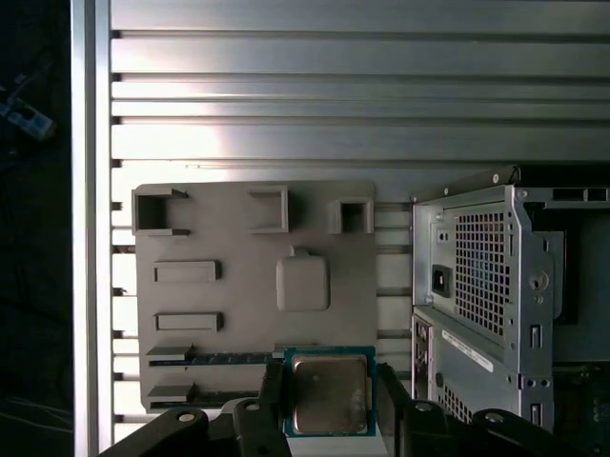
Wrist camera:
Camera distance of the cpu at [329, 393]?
around 15.1 cm

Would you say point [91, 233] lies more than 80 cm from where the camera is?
no

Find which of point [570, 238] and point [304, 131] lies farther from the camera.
point [304, 131]

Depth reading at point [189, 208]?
around 34.2 cm

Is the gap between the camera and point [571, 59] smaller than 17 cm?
no

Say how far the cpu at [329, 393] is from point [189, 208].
around 24.0 cm

